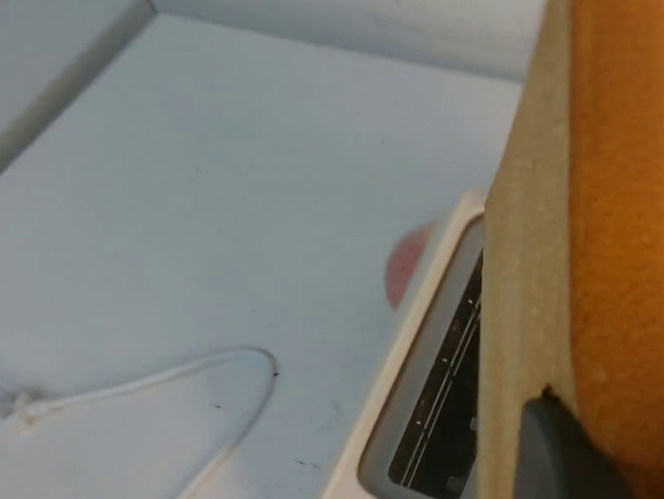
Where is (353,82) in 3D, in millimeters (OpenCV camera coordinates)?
(20, -161, 726)

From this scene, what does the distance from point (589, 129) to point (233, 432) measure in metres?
0.462

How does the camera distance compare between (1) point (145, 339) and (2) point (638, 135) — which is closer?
(2) point (638, 135)

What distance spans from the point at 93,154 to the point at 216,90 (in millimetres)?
147

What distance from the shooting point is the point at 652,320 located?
0.303ft

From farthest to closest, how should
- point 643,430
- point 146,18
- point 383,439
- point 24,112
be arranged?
point 146,18 → point 24,112 → point 383,439 → point 643,430

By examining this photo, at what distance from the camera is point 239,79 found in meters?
0.789

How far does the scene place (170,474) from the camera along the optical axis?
1.700 ft

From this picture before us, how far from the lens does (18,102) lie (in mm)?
848

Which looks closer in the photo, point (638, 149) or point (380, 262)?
point (638, 149)

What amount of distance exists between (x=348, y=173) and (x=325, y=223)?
0.185ft

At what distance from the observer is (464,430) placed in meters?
0.291

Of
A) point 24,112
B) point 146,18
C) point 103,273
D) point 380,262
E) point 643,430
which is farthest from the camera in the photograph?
point 146,18

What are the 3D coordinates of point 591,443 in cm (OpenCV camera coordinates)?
(3.2, 2.4, 9.3)

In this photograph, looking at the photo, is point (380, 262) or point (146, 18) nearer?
point (380, 262)

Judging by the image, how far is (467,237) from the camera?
33.9cm

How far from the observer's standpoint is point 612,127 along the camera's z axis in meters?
0.097

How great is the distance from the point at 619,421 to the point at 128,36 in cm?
91.9

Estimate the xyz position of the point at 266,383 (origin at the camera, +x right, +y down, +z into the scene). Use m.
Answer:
(-0.048, 0.098, 0.542)

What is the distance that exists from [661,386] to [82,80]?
885 mm

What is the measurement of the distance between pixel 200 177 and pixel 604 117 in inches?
24.99

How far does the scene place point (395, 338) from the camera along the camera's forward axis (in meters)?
0.319

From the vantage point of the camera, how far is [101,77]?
88.3 centimetres
